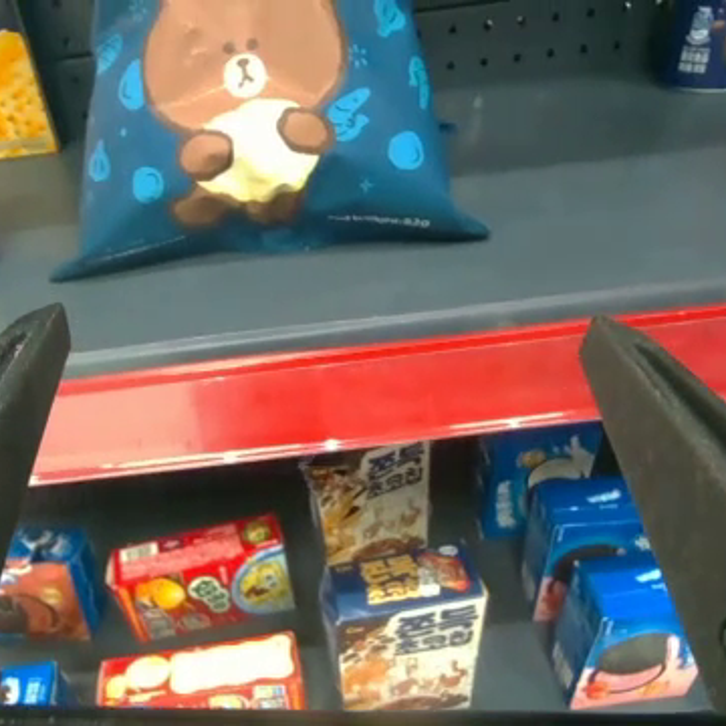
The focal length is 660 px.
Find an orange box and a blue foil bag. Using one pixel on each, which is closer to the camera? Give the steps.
Orange box: at (238, 674), depth ≈ 49.5 cm
Blue foil bag: at (265, 142), depth ≈ 27.1 cm
Compare the depths: 27.1 < 49.5
Closer: blue foil bag
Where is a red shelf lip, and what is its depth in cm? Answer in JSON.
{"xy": [283, 404], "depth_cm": 27.4}
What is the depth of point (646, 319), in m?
0.269
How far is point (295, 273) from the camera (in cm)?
30.8
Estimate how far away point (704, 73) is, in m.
0.429
